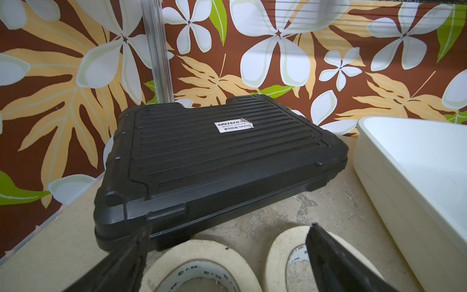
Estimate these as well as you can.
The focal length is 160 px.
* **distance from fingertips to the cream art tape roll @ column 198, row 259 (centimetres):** 9
